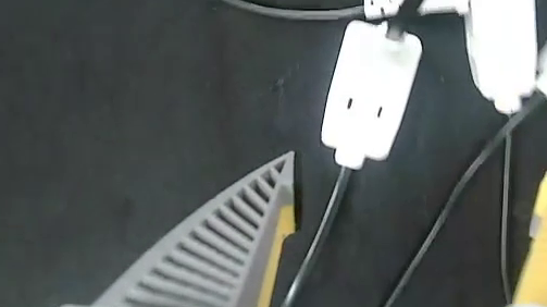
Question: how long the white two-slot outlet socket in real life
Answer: It's about 5.7 cm long.

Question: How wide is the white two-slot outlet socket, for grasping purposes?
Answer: I'd say 2.9 cm.

